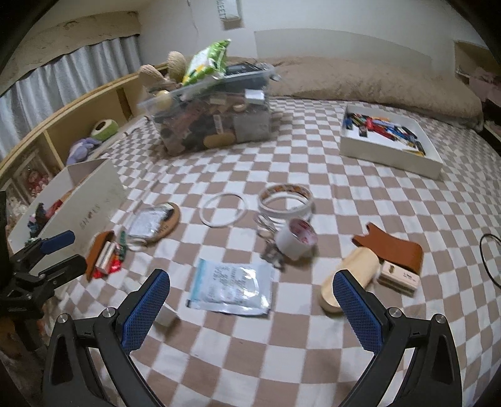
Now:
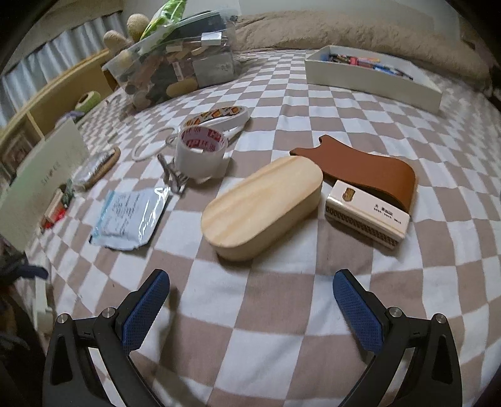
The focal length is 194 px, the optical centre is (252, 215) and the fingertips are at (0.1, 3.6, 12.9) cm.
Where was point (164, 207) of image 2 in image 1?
[271, 279]
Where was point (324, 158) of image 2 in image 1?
[374, 245]
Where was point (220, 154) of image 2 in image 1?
[312, 242]
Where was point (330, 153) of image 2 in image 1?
[376, 239]
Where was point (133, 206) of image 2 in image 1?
[242, 278]
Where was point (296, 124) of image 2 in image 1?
[346, 208]
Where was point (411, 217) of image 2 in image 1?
[419, 275]
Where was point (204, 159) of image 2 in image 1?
[304, 247]
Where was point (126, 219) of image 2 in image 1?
[238, 289]
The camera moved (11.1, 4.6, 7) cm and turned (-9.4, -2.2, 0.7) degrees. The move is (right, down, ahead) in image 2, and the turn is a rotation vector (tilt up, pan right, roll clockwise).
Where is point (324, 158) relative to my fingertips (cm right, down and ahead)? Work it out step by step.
Match in image 1: (374, 245)
Lens distortion: too large to triangulate
Estimated depth ~ 14.5 cm
Right of the camera ~ 5.8 cm
Down from the camera ~ -4.6 cm
From the fingertips = (right, down, depth) - fingertips = (5.8, -4.6, 14.5) - (0.1, 3.6, 12.9) = (5.7, -8.2, 1.6) cm
Between the fingers? no
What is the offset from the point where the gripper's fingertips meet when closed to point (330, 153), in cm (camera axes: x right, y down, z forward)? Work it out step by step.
Match in image 1: (376, 239)
Lens distortion: too large to triangulate
Estimated depth ~ 14.8 cm
Right of the camera ~ 6.6 cm
Down from the camera ~ -5.3 cm
From the fingertips = (right, down, depth) - fingertips = (6.6, -5.3, 14.8) - (0.1, 3.6, 12.9) = (6.5, -8.9, 1.9) cm
Between the fingers? no
